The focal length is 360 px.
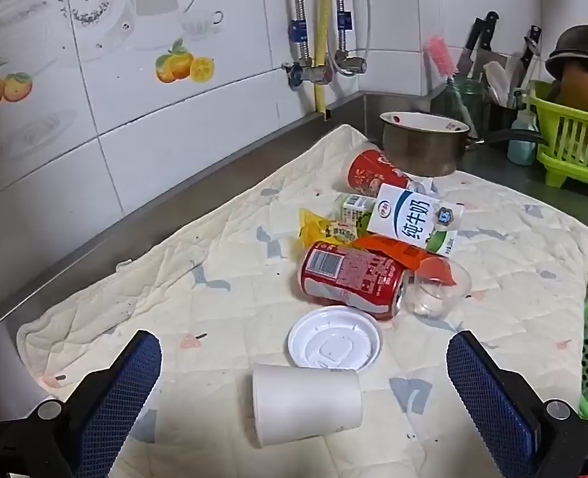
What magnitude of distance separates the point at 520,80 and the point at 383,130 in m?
0.477

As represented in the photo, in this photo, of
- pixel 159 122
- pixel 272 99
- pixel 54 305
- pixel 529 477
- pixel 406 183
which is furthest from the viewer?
pixel 272 99

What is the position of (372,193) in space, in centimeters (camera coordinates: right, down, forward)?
(12.5, -7.2, 55.9)

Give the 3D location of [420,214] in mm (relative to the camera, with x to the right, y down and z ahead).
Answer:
(151, -29, 405)

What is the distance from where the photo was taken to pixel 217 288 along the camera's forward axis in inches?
17.78

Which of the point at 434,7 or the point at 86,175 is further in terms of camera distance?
the point at 434,7

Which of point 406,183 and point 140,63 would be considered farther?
point 406,183

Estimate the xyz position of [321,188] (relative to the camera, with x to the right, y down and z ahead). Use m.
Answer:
(0.050, -0.093, 0.648)

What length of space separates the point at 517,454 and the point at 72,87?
0.436m

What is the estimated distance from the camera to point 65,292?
0.333 metres

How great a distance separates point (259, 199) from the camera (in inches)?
22.31

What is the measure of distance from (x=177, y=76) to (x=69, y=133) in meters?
0.166

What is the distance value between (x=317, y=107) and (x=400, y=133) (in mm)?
177

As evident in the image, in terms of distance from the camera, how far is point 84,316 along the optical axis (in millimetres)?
335

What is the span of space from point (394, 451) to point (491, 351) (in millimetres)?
151

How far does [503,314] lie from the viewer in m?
0.354

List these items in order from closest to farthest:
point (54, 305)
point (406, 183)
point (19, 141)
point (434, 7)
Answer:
point (19, 141)
point (54, 305)
point (406, 183)
point (434, 7)

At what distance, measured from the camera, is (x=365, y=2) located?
670 mm

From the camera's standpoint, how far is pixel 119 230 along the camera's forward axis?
388 mm

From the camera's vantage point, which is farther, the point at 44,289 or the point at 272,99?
the point at 272,99

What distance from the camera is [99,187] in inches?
14.69

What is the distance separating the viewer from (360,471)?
0.800ft

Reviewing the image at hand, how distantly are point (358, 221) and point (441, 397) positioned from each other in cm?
26.3
